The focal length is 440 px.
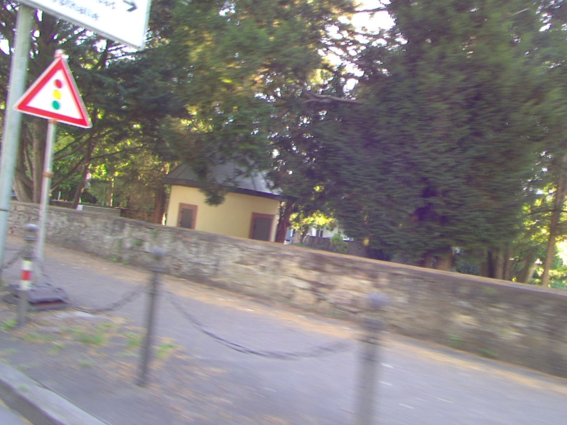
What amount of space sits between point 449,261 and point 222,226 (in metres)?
8.03

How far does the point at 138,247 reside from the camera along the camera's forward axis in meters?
9.31

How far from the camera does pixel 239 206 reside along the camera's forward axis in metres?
15.0

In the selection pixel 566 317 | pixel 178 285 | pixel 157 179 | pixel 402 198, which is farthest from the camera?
pixel 157 179

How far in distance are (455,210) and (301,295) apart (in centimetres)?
378

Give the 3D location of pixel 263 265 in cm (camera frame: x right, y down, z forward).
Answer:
(-31, 82, 714)

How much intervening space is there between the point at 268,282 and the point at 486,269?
11.8 metres

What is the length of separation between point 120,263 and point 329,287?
520 cm

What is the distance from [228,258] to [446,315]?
386cm

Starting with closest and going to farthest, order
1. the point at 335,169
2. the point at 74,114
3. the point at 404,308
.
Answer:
the point at 404,308
the point at 74,114
the point at 335,169

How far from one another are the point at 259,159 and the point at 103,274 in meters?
3.55

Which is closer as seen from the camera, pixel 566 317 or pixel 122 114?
pixel 566 317

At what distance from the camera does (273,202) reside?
626 inches

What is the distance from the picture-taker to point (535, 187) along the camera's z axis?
26.8 ft

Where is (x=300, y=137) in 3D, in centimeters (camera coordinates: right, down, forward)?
(47, -185, 1139)

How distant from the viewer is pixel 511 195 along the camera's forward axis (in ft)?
26.4

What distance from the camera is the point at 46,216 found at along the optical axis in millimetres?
11878

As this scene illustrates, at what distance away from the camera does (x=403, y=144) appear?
8.30 metres

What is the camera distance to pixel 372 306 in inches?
229

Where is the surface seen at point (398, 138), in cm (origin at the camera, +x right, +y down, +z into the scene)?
(215, -134, 806)

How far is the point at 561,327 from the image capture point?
14.3ft

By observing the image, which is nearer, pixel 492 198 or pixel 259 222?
pixel 492 198

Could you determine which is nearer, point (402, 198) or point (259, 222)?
point (402, 198)
